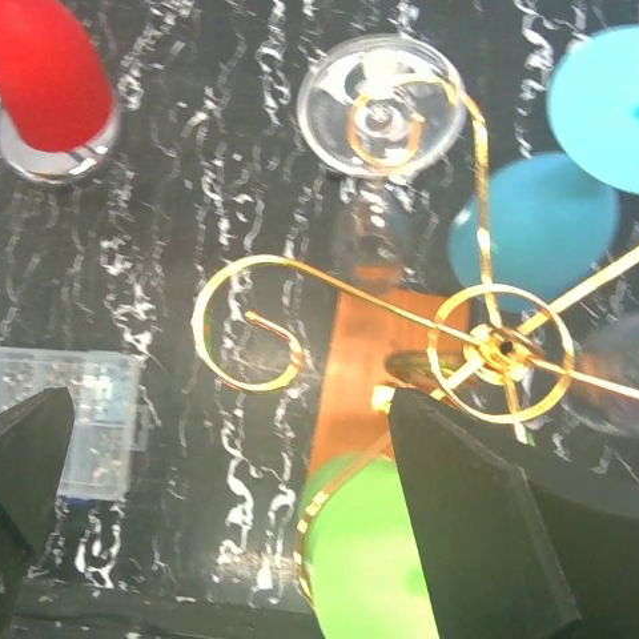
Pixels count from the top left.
The approach depth from the fingertips to the gold rack at (499, 346) is about 0.06 meters.
Relative to my fingers, the gold rack at (499, 346) is on my right.
